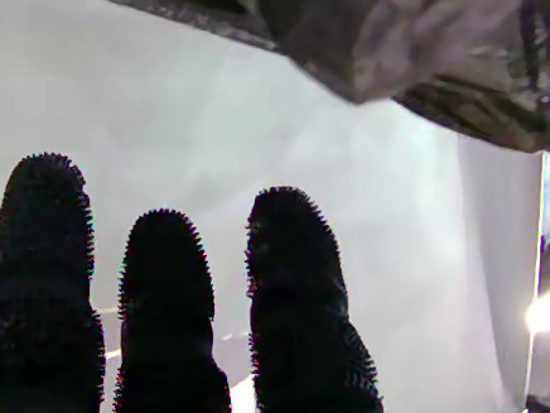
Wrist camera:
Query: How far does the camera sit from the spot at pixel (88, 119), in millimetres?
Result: 541 millimetres
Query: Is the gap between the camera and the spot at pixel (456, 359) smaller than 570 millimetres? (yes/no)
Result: No
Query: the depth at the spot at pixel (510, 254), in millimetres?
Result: 1398 millimetres
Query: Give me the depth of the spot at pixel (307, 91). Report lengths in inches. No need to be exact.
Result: 29 inches
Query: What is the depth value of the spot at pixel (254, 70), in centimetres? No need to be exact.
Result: 67 centimetres
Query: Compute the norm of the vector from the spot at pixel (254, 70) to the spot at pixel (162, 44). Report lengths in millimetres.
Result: 113 millimetres
